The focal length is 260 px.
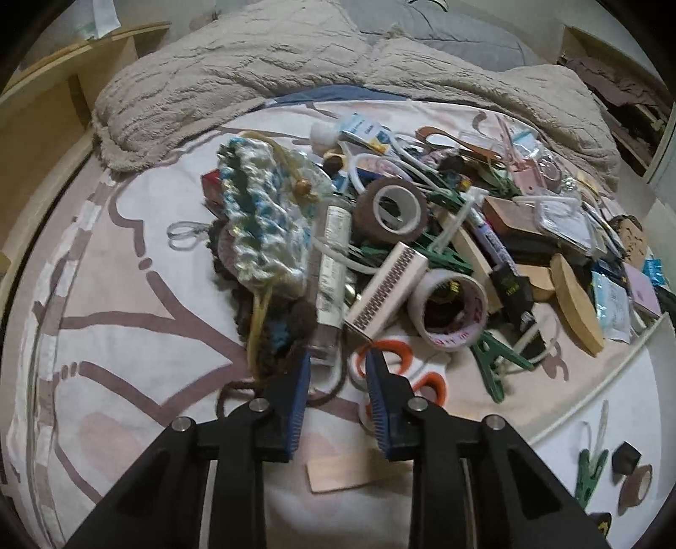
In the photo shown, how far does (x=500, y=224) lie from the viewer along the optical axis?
0.192 m

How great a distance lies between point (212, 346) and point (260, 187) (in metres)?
0.094

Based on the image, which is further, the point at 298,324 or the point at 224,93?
the point at 224,93

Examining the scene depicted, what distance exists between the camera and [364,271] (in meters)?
0.144

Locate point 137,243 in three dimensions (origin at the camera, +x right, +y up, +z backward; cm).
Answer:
(-17.0, 4.0, -17.2)

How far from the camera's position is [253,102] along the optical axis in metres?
0.332

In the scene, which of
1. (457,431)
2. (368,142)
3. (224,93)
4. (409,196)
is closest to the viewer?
(457,431)

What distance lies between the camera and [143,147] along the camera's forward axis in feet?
0.761

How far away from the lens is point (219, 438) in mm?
61

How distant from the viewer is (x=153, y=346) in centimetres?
13.1

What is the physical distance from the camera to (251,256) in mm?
104

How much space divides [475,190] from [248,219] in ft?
0.810

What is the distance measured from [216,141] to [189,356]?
0.280 m

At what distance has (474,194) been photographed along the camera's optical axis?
0.236 meters

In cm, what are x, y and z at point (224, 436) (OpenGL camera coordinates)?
(-3.3, -4.3, -6.2)

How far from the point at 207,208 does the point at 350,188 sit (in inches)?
4.95

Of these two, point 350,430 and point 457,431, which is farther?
point 350,430
